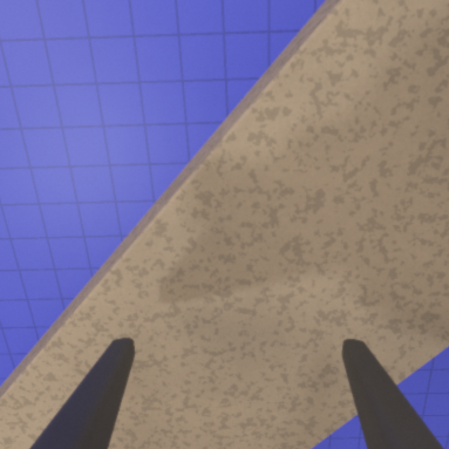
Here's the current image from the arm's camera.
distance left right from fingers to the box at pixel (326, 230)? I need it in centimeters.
2.3 right
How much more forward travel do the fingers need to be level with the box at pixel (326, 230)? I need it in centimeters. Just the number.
1.5
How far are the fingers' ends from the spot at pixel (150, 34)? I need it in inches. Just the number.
3.4
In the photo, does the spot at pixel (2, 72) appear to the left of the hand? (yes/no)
yes
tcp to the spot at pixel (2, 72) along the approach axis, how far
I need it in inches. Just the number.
1.6
